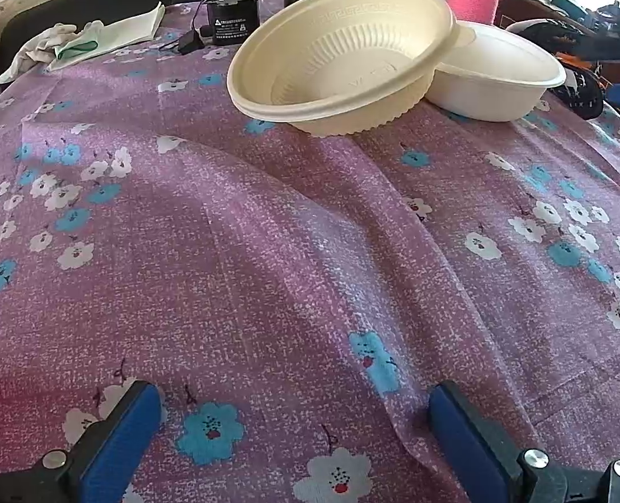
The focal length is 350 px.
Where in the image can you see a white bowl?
(497, 77)

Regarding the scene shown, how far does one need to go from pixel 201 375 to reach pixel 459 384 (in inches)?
3.66

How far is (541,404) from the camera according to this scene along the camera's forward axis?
0.359ft

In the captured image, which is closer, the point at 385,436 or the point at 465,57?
the point at 385,436

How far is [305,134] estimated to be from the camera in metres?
0.212

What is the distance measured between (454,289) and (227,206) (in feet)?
0.354

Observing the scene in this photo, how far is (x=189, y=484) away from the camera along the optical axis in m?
0.090

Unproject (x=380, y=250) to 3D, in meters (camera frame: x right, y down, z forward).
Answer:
(0.030, -0.001, 0.150)

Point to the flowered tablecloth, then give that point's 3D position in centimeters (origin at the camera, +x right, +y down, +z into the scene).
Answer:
[239, 254], at (-3.0, 0.1, 15.0)

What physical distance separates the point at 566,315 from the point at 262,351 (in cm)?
14.4

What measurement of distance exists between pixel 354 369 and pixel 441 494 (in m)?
0.055

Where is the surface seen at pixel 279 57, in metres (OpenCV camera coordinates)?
(-0.020, -0.144, 0.231)

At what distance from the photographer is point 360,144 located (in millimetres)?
210

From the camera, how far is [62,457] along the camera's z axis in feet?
0.190

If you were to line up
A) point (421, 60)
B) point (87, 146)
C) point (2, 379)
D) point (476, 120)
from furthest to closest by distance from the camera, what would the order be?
point (476, 120), point (87, 146), point (421, 60), point (2, 379)

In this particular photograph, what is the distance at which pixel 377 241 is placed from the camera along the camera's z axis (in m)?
0.154

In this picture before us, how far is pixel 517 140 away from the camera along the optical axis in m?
0.235

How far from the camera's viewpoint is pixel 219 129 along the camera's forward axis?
8.48 inches

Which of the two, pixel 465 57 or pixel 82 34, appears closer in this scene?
pixel 465 57
